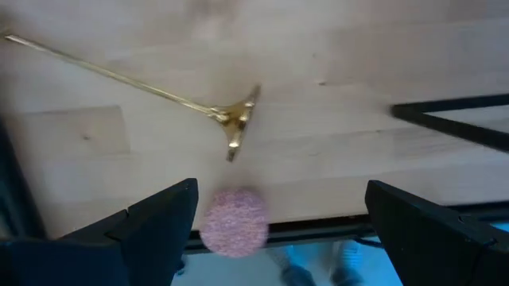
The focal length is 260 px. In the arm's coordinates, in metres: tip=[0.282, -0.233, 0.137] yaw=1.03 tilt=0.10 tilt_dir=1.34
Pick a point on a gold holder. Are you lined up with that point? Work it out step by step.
Gold holder: pixel (234, 127)
Going straight down, the gripper lands at: (253, 118)
Error right in the image ≈ -0.018 m
Error up in the image ≈ 0.005 m, ignoring height (the point only appears below the landing spot because of the viewpoint)
Image right, in the arm's axes = (cos(yaw), sin(yaw)) = (cos(1.03), sin(1.03)) = (0.515, 0.857)
Image up, in the arm's axes = (-sin(yaw), cos(yaw)) = (-0.857, 0.515)
Move = error right × image right + error up × image up = -0.018 × (0.515, 0.857) + 0.005 × (-0.857, 0.515) = (-0.014, -0.013) m
New position = tip + move = (0.282, -0.233) + (-0.014, -0.013) = (0.268, -0.246) m
Distance to move = √((-0.014)² + (-0.013)²) = 0.019 m
Lined up (within 0.02 m)? 0.019 < 0.02, so yes
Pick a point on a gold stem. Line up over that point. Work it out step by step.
Gold stem: pixel (13, 38)
Going straight down, the gripper lands at: (253, 118)
Error right in the image ≈ -0.201 m
Error up in the image ≈ 0.073 m
Image right, in the arm's axes = (cos(yaw), sin(yaw)) = (cos(1.03), sin(1.03)) = (0.515, 0.857)
Image up, in the arm's axes = (-sin(yaw), cos(yaw)) = (-0.857, 0.515)
Move = error right × image right + error up × image up = -0.201 × (0.515, 0.857) + 0.073 × (-0.857, 0.515) = (-0.166, -0.135) m
New position = tip + move = (0.282, -0.233) + (-0.166, -0.135) = (0.116, -0.368) m
Distance to move = √((-0.166)² + (-0.135)²) = 0.214 m
Lined up already (within 0.02 m)? 0.214 ≥ 0.02, so no
